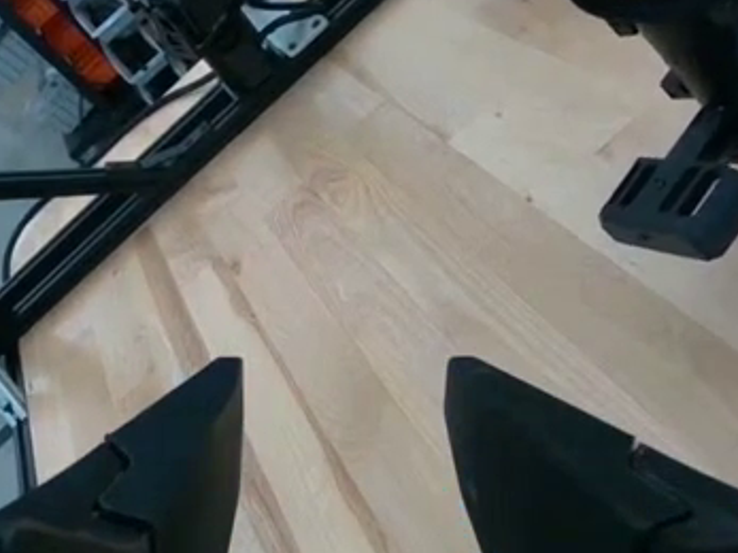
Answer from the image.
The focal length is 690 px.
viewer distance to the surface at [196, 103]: 687 mm
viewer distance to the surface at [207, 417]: 79 mm
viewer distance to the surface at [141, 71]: 2146 mm
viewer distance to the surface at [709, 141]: 303 mm
